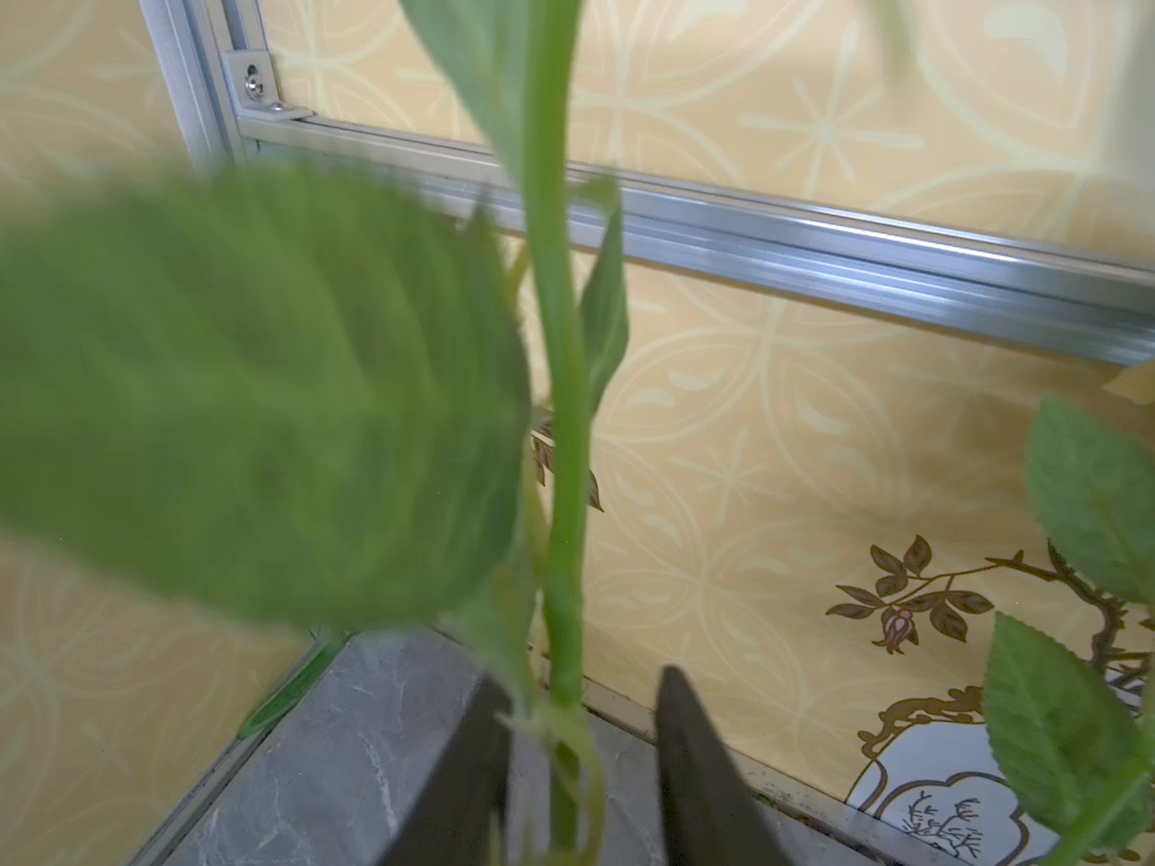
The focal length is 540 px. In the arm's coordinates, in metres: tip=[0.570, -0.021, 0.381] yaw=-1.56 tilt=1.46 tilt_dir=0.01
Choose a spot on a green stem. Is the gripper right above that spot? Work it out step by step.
Green stem: pixel (1099, 822)
Spot straight below the gripper: (568, 775)
Offset right in the image ≈ 0.135 m
Offset up in the image ≈ 0.006 m, after correcting for the viewing angle (in raw pixels, the point is below the landing spot)
Image right, in the arm's axes = (cos(yaw), sin(yaw)) = (cos(-1.56), sin(-1.56)) = (0.011, -1.000)
Image up, in the arm's axes = (-sin(yaw), cos(yaw)) = (1.000, 0.011)
Move = offset right × image right + offset up × image up = 0.135 × (0.011, -1.000) + 0.006 × (1.000, 0.011) = (0.007, -0.135) m
New position = tip + move = (0.570, -0.021) + (0.007, -0.135) = (0.577, -0.156) m
Length of the move = √(0.007² + (-0.135)²) = 0.135 m
Lined up (within 0.02 m)? 0.135 ≥ 0.02, so no
